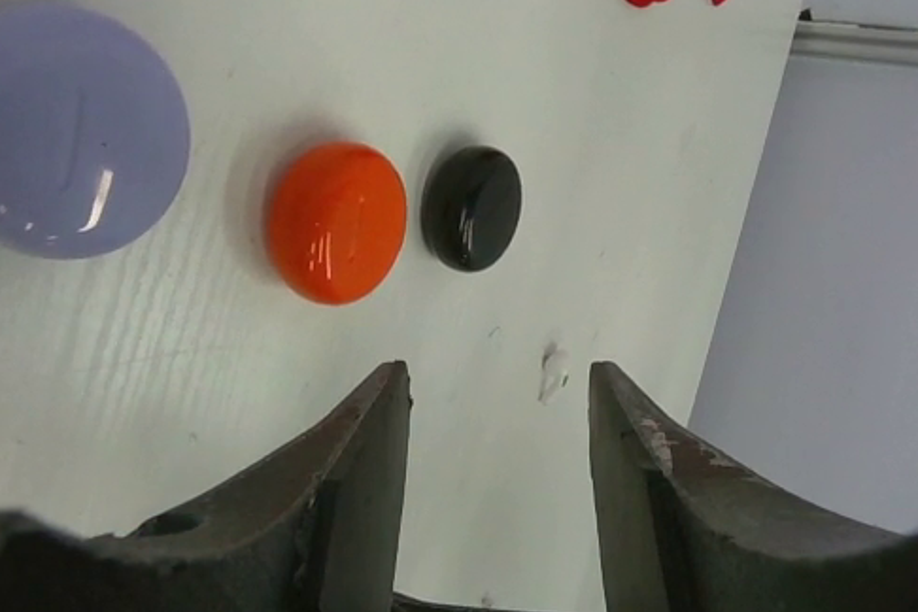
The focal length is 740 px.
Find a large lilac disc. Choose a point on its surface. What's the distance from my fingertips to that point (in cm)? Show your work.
Where the fingertips would meet: pixel (496, 375), depth ≈ 14.9 cm
Large lilac disc: pixel (53, 129), depth ≈ 13.5 cm
Forward = object depth - fingertip depth = 13.5 - 14.9 = -1.4 cm
Right of the fingertips ≈ -8.2 cm
Down from the fingertips ≈ -4.7 cm
Straight-line distance = √(forward² + right² + down²) = √((-1.4)² + (-8.2)² + (-4.7)²) = 9.6 cm
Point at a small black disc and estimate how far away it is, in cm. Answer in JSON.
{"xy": [473, 206], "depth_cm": 27.0}
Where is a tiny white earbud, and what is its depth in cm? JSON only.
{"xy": [552, 373], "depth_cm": 41.2}
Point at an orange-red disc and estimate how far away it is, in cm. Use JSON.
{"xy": [337, 220], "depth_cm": 20.4}
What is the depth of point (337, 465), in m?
0.09
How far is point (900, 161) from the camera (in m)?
0.78
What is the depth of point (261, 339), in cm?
21.7
